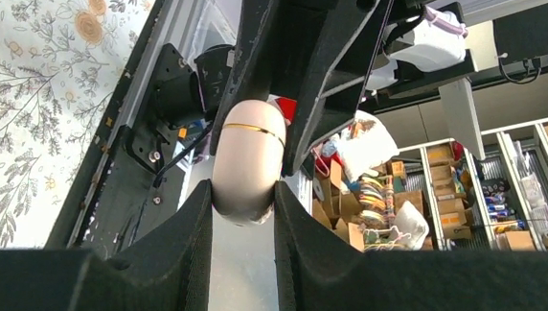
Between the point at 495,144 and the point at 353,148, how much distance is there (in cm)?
152.5

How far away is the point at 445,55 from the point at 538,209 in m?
3.755

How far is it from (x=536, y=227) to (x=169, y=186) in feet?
12.463

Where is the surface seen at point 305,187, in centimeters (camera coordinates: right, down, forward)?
(7.2, 7.5, 99.2)

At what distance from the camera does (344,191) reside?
3486mm

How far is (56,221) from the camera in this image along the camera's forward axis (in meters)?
0.373

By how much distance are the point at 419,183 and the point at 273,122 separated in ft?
13.943

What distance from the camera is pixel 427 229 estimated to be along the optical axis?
3.146 m

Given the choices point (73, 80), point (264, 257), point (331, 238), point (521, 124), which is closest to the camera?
point (331, 238)

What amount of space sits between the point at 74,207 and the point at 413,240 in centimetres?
309.0

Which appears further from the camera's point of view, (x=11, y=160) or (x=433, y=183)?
(x=433, y=183)

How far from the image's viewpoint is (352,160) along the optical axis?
360.3 cm

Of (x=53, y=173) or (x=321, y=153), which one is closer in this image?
(x=53, y=173)

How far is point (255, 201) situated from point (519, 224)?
408.1cm

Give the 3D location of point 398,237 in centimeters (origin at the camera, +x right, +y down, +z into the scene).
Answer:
(93.1, 61.5, 319.2)

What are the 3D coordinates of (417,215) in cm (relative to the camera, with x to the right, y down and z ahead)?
(108.7, 45.3, 322.3)

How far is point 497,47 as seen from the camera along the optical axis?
0.901m

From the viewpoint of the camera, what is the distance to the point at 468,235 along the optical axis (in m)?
3.799

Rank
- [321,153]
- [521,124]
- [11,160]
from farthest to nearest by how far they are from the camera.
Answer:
1. [521,124]
2. [321,153]
3. [11,160]

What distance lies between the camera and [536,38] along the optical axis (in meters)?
0.873

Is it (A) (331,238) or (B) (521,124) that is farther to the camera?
(B) (521,124)

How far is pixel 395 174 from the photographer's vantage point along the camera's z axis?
4.208m

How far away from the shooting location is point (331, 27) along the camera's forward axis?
0.172m
